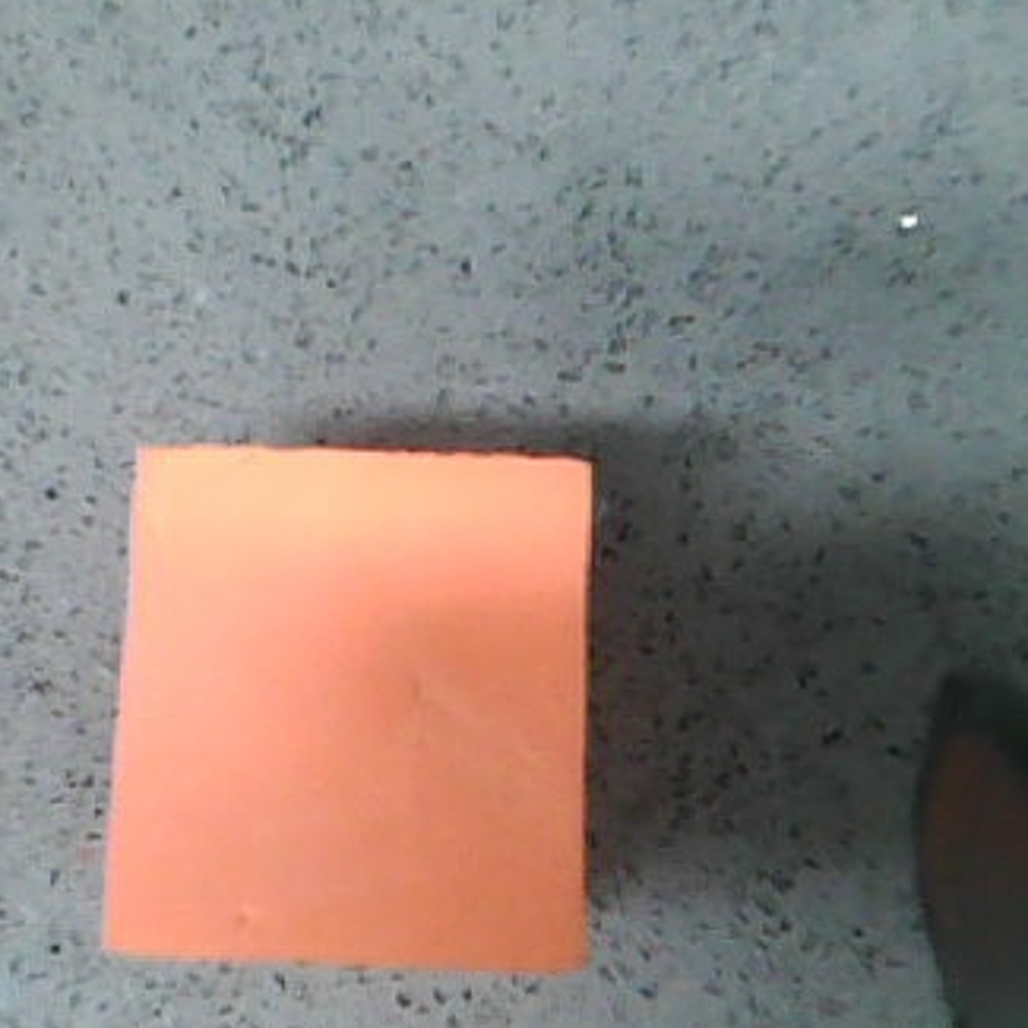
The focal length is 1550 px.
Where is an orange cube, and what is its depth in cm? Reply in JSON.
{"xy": [349, 738], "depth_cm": 19.3}
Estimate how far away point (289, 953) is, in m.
0.19
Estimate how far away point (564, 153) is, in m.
0.28
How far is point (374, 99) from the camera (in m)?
0.28
